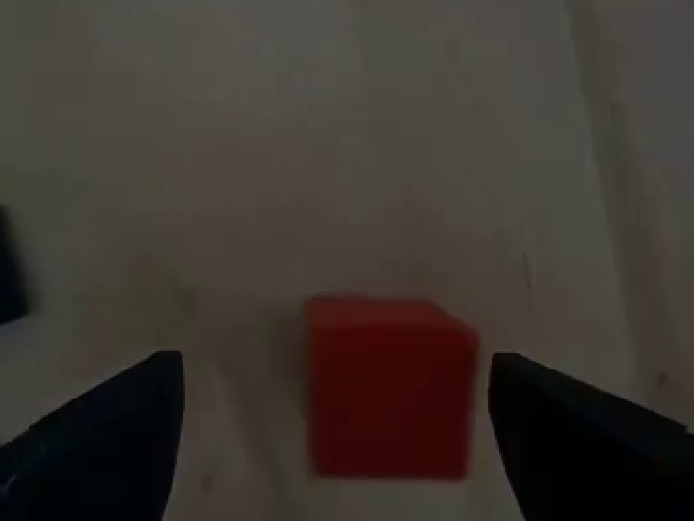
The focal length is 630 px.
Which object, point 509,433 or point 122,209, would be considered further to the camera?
point 122,209

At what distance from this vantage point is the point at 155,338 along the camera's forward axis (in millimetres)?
138

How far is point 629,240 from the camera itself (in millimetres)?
146

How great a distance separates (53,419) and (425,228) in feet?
0.295

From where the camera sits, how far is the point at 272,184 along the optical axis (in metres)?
0.137

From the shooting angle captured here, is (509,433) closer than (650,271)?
Yes

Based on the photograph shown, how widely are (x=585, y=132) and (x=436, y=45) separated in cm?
3.8

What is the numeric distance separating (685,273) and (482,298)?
4.6cm

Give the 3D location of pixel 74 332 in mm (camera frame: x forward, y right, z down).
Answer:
(137, -62, 17)

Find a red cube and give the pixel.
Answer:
[386, 386]

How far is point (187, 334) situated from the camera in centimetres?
13.9

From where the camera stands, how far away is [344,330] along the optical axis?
0.395ft

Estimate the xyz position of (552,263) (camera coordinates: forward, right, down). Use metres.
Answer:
(0.145, 0.045, 0.001)

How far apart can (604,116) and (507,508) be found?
0.092 meters

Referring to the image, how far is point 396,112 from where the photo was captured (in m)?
0.138

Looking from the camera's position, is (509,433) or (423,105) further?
(423,105)

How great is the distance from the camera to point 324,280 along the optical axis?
0.141 m

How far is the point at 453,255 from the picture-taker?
0.143 meters
